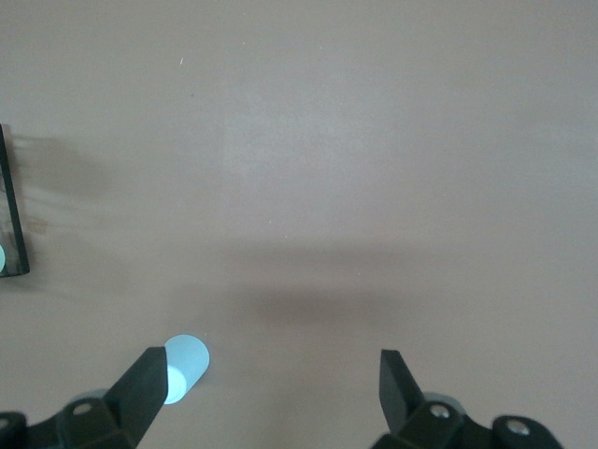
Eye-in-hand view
Prompt: What is the lateral distance, with direction, from the gripper tips to the light blue cup @ (185, 366)? Tell me briefly.
Response: Roughly 148mm to the left for the light blue cup @ (185, 366).

Prompt: How far past the fingertips, in the pointing direction, is the light blue cup @ (185, 366)? Tell me briefly.
Response: About 323mm.

Prompt: Would you say the end effector should go up or down, in its camera view, to point directly at the light blue cup @ (185, 366)? Tell me briefly.
Response: Down, toward the light blue cup @ (185, 366).

